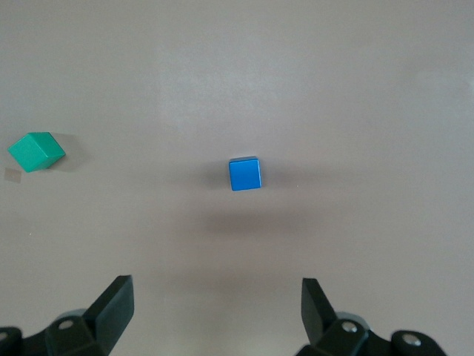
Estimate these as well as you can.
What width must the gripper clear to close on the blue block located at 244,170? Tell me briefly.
Maybe 4.9cm.
